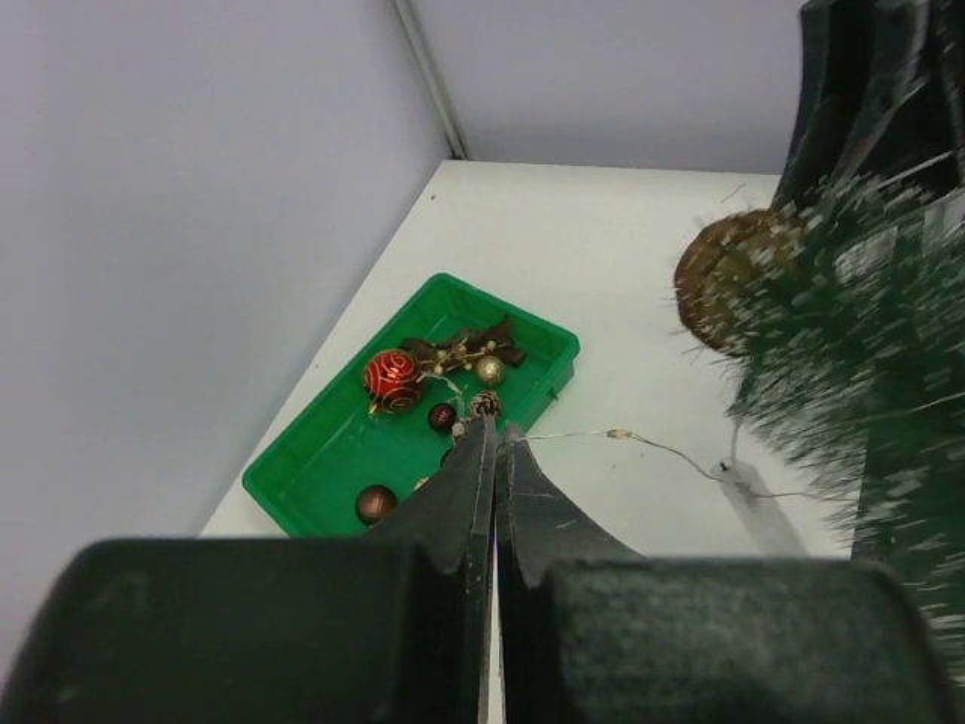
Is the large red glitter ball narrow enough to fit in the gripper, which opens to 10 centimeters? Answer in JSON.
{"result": true}
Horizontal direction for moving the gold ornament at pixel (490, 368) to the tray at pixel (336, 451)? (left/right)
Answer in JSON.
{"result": "left"}
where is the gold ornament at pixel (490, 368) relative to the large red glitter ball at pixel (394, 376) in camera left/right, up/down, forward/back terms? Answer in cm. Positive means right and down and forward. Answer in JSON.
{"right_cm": 11.8, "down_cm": -0.9, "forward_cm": 0.7}
